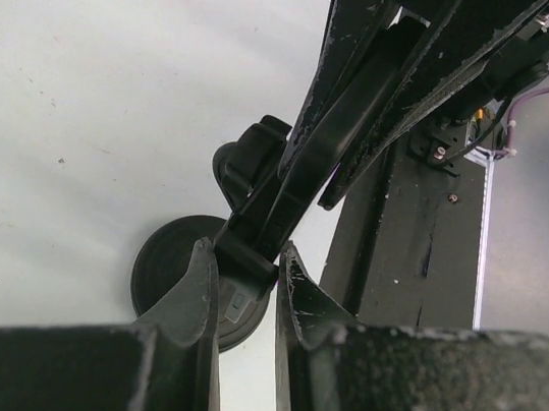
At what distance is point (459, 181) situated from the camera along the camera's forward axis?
0.46m

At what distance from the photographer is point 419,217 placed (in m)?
0.42

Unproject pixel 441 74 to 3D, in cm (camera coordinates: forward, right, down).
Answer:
(9.9, 4.1, -3.2)

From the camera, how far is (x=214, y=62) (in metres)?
0.42

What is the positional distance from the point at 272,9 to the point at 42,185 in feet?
1.10

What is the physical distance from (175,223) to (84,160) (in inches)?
3.76

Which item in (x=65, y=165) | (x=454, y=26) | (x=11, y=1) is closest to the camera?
(x=454, y=26)

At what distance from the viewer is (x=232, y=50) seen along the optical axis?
0.43m

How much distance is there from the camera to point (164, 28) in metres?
0.41

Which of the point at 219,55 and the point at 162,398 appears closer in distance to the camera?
the point at 162,398

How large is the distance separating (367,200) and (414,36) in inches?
12.72

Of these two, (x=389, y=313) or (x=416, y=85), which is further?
(x=389, y=313)

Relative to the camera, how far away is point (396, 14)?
0.337ft

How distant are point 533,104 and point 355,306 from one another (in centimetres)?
44.5

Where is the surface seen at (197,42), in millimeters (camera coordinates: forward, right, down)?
(420, -83, -176)

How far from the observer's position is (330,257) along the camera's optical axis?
0.38 meters

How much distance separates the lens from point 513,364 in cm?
3.3

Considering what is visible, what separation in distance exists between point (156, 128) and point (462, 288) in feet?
1.12

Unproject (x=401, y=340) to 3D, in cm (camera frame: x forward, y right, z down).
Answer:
(3.4, 1.1, 1.1)

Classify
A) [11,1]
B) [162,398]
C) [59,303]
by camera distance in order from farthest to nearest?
[11,1]
[59,303]
[162,398]

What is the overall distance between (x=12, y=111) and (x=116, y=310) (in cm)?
19.2

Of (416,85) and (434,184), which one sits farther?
(434,184)

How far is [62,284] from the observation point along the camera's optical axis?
29.0 cm
